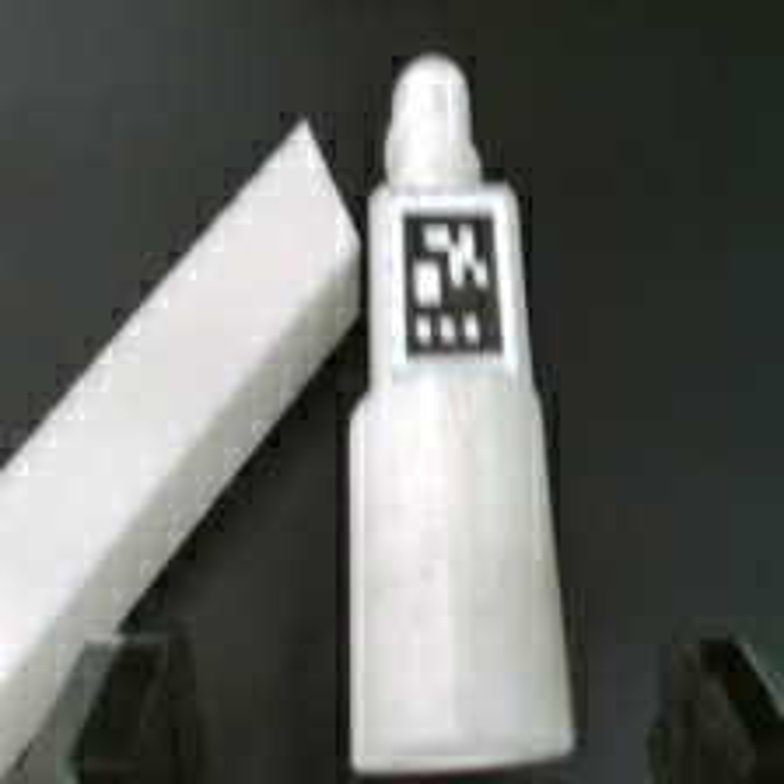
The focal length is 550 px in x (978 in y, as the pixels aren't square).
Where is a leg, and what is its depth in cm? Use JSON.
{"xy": [456, 456], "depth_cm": 10.3}
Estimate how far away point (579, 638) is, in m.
0.141
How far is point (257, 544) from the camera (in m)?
0.139
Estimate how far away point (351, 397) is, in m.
0.146
